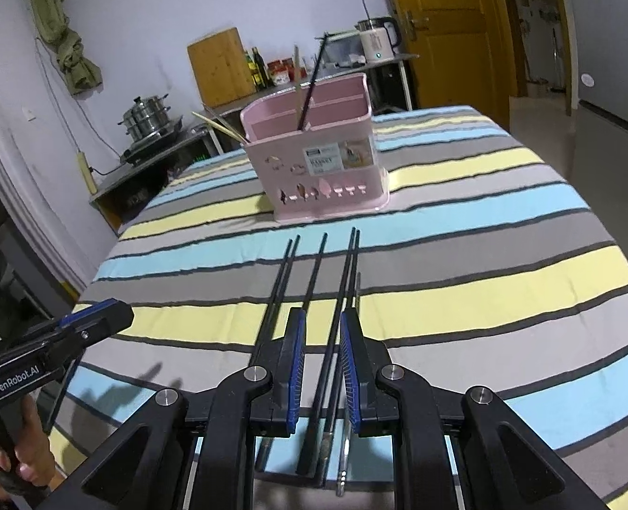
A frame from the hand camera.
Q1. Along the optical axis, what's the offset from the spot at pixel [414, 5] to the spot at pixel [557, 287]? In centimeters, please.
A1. -89.1 cm

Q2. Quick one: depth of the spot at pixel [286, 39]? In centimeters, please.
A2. 135.4 cm

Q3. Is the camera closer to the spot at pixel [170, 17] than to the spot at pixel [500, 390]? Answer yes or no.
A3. No

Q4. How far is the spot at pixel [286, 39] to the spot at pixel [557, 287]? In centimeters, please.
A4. 178.7 cm

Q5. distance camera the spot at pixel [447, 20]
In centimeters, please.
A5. 113.1 cm

